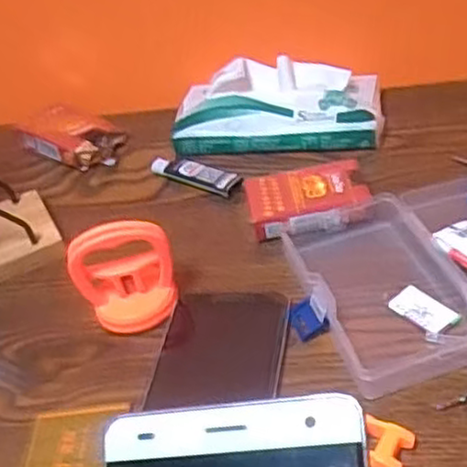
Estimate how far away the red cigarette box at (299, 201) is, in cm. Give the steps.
Endpoints: (249, 219), (370, 189)
Real size ≈ 9.2 cm
Size in the image = √((370 − 249)² + (219 − 189)²) = 125 px
Focal length ≈ 700 px
Depth = focal length × real size / size in the image = 700 × 9.2 / 125 = 51.5 cm
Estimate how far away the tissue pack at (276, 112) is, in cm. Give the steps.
Endpoints: (174, 117), (381, 109)
Real size ≈ 17.6 cm
Size in the image = √((381 − 174)² + (117 − 109)²) = 207 px
Depth = focal length × real size / size in the image = 700 × 17.6 / 207 = 59.5 cm
